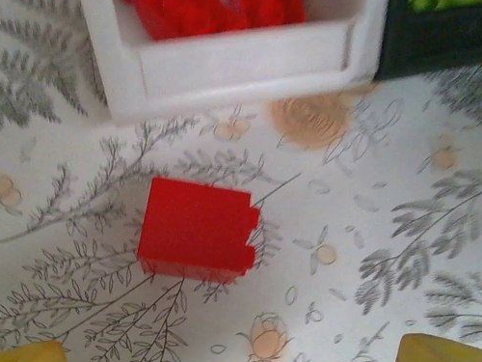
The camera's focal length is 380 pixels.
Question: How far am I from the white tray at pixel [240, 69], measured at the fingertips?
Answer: Something like 11.3 centimetres.

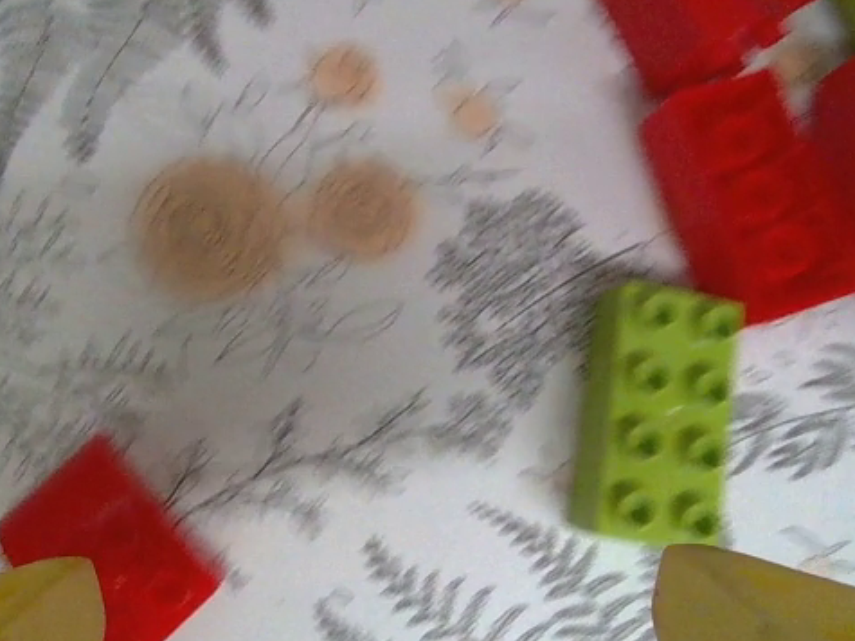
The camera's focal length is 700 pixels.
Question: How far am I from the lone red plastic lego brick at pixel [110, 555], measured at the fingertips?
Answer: Something like 8.6 centimetres.

